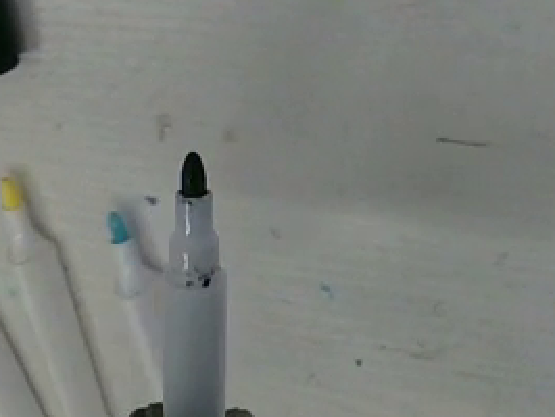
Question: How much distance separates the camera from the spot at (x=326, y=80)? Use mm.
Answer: Depth: 168 mm.

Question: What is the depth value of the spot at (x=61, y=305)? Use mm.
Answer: Close to 210 mm.

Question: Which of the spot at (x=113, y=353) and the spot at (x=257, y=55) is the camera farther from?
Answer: The spot at (x=113, y=353).

